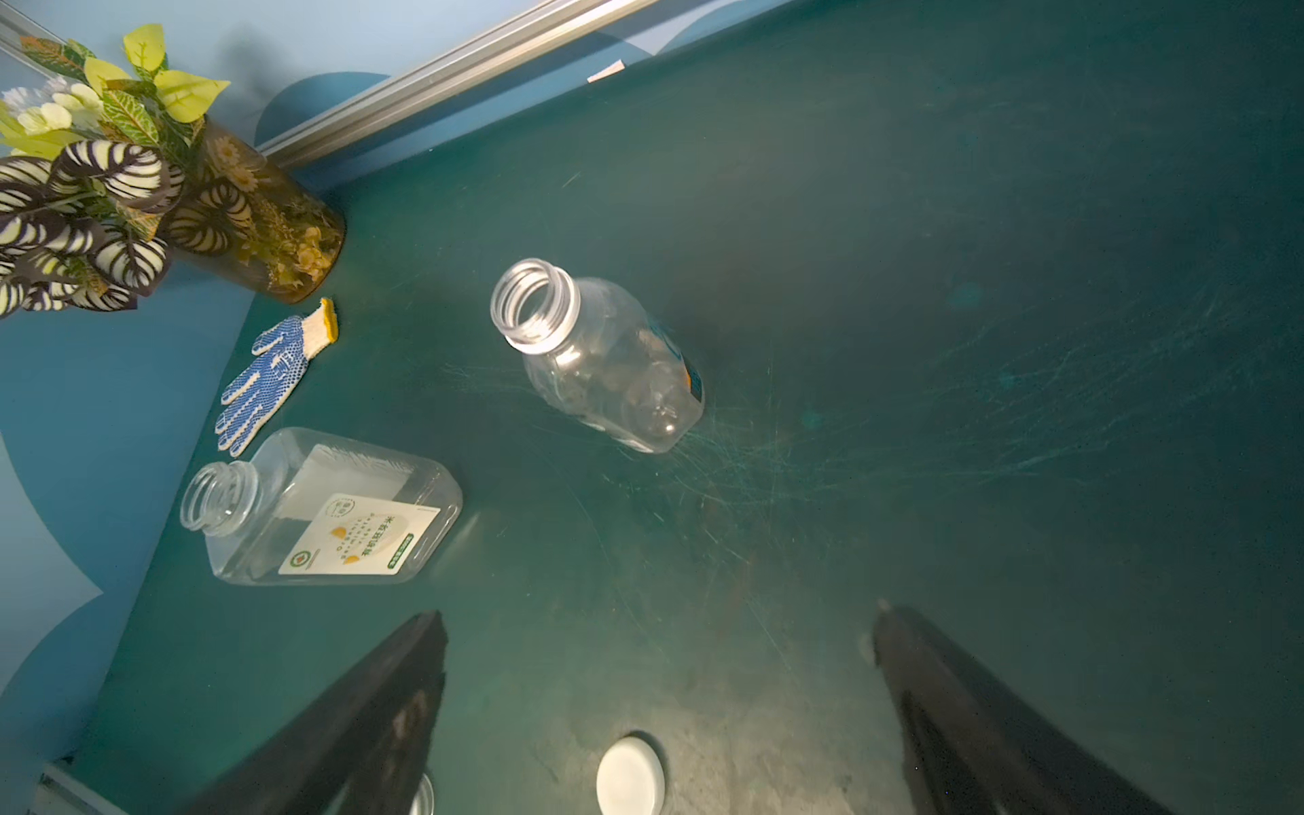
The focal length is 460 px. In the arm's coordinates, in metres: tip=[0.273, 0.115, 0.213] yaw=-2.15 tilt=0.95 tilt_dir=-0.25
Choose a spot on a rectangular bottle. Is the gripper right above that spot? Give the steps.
Rectangular bottle: at (317, 506)
Going straight down, the gripper lands at: (797, 618)
Offset right in the picture ≈ -0.281 m
Offset up in the picture ≈ 0.057 m
Picture right, in the arm's axes = (cos(yaw), sin(yaw)) = (cos(-2.15), sin(-2.15)) = (-0.547, -0.837)
Picture up, in the arm's axes = (-sin(yaw), cos(yaw)) = (0.837, -0.547)
Move = offset right × picture right + offset up × picture up = -0.281 × (-0.547, -0.837) + 0.057 × (0.837, -0.547) = (0.201, 0.204) m
Goal = tip + move = (0.273, 0.115) + (0.201, 0.204) = (0.474, 0.319) m
Length of the move = √(0.201² + 0.204²) = 0.286 m
Lined up (within 0.02 m)? 0.286 ≥ 0.02, so no
